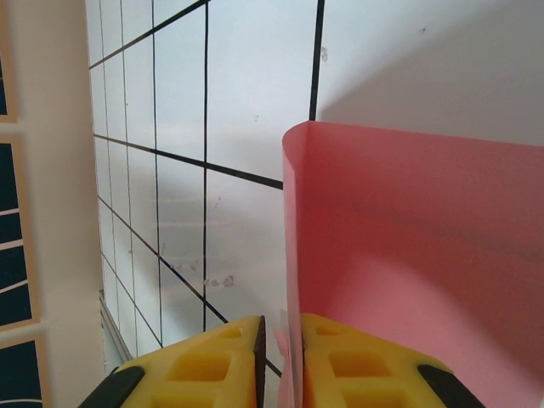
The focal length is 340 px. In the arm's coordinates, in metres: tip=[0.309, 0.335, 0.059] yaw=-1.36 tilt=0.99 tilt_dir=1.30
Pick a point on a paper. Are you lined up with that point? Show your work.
Paper: pixel (408, 256)
Going straight down, the gripper lands at: (381, 296)
Offset right in the picture ≈ 0.011 m
Offset up in the picture ≈ 0.017 m
Picture right, in the arm's axes = (cos(yaw), sin(yaw)) = (cos(-1.36), sin(-1.36)) = (0.209, -0.978)
Picture up, in the arm's axes = (-sin(yaw), cos(yaw)) = (0.978, 0.209)
Move = offset right × picture right + offset up × picture up = 0.011 × (0.209, -0.978) + 0.017 × (0.978, 0.209) = (0.019, -0.007) m
Target = tip + move = (0.309, 0.335) + (0.019, -0.007) = (0.328, 0.328) m
Distance to move = √(0.019² + (-0.007)²) = 0.02025 m
Lined up (within 0.02 m)? 0.02025 ≥ 0.02, so no
